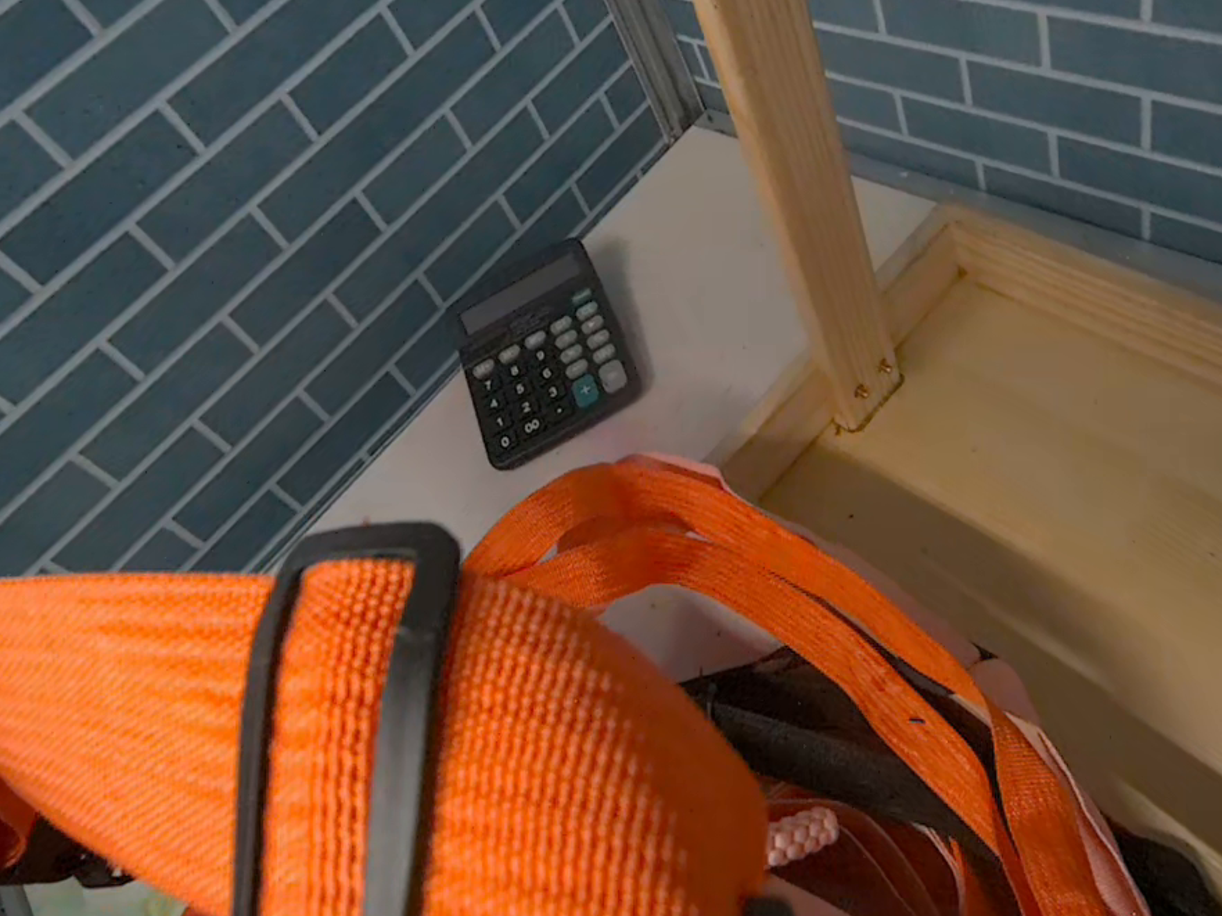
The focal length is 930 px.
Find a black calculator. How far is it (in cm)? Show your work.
Position in the image: (552, 373)
Edges: (468, 383), (615, 322)
Size in the image = √((615 - 468)² + (383 - 322)²) = 159 px
Physical size ≈ 11.5 cm
Distance from the camera = focal length × physical size / size in the image = 930 × 11.5 / 159 = 67.3 cm
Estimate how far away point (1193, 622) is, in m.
0.442
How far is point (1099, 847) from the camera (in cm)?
33.5
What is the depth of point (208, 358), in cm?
65.0
